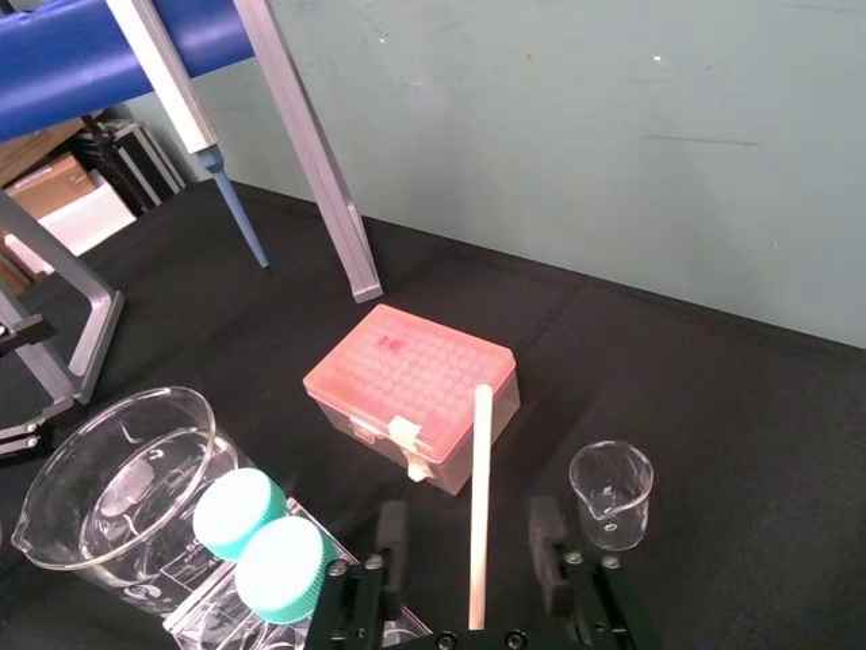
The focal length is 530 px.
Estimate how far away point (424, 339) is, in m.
0.351
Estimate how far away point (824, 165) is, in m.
0.524
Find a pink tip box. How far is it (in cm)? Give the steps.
Location: (395, 385)
Edges: (374, 448), (453, 330)
Size in pixels = √((453 − 374)² + (448 − 330)²) = 142 px
Real size ≈ 9.1 cm
Distance from the camera = focal length × real size ÷ size in pixels = 530 × 9.1 ÷ 142 = 34.0 cm
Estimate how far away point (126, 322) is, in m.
0.557
